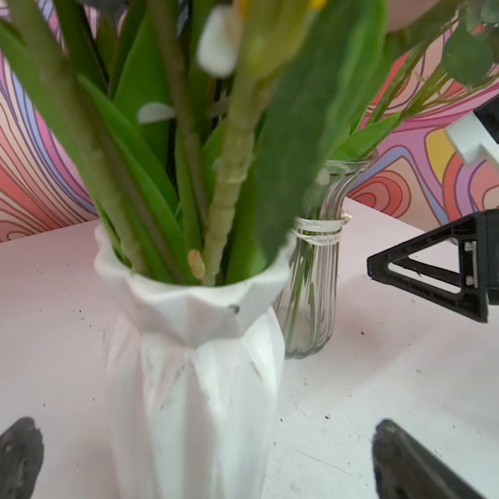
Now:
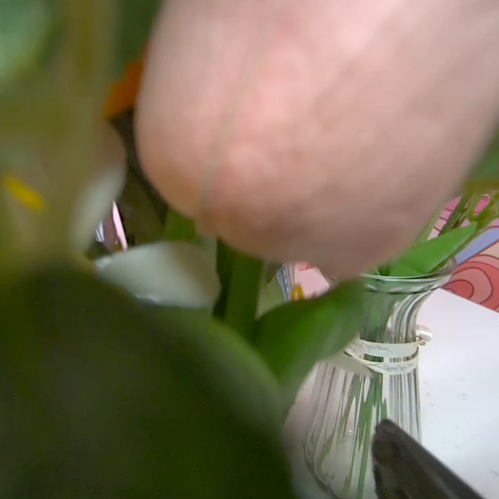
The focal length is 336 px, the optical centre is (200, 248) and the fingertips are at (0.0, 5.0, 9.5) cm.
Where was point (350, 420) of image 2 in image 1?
[285, 287]
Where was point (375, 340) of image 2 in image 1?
[312, 218]
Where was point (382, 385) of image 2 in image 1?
[313, 257]
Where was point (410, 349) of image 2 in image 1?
[337, 225]
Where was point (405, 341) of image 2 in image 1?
[333, 218]
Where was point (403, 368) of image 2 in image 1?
[330, 240]
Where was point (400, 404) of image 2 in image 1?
[325, 270]
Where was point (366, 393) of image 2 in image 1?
[300, 263]
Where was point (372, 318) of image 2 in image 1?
[311, 200]
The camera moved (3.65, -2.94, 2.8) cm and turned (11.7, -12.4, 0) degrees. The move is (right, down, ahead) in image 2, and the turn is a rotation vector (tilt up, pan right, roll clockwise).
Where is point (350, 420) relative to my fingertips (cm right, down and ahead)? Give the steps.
Same point in image 1: (285, 287)
Lens distortion: small, but non-square pixels can throw off triangulation
Estimated depth ≈ 29.6 cm
Right of the camera ≈ 13.2 cm
Down from the camera ≈ 14.2 cm
From the fingertips = (right, down, depth) - fingertips = (13.2, 14.2, 29.6) - (0.0, 5.0, 9.5) = (13.2, 9.2, 20.1) cm
If I closed now, would that point be between the fingertips? no
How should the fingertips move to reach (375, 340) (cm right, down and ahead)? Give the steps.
Same point in image 1: (312, 218)
Lens distortion: small, but non-square pixels can throw off triangulation
Estimated depth ≈ 25.7 cm
Right of the camera ≈ 13.4 cm
Down from the camera ≈ 6.6 cm
From the fingertips = (right, down, depth) - fingertips = (13.4, 6.6, 25.7) - (0.0, 5.0, 9.5) = (13.4, 1.6, 16.2) cm
If I closed now, would that point be between the fingertips? no
